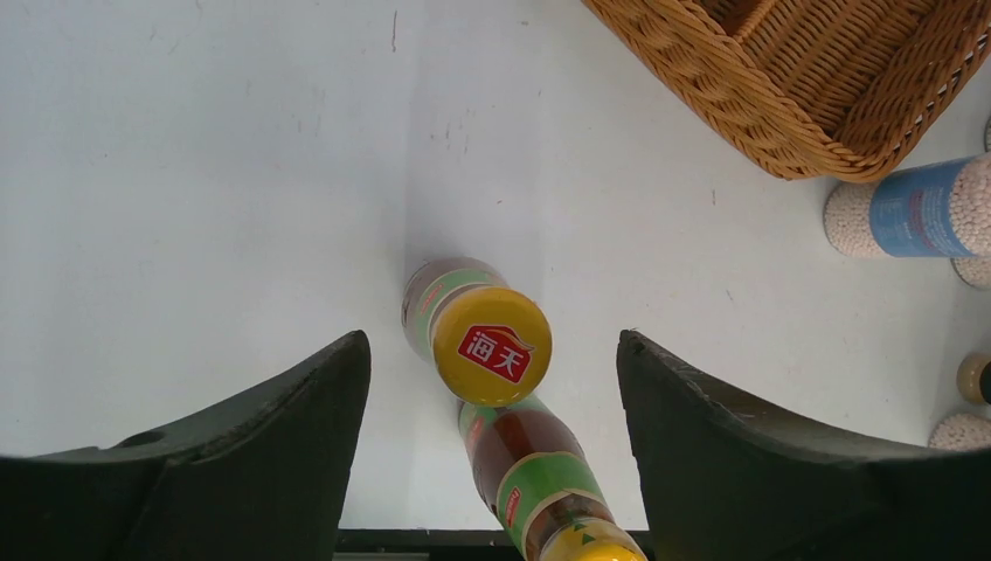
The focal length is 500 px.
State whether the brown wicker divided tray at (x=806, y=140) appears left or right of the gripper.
right
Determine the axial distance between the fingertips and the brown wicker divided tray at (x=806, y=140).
0.170 m
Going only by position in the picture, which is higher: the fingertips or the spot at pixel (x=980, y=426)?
the fingertips
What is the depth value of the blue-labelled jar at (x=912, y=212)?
0.301 m
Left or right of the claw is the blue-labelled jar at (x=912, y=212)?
right
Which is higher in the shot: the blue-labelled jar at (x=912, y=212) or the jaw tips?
the blue-labelled jar at (x=912, y=212)
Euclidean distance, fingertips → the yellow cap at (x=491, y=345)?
0.015 m
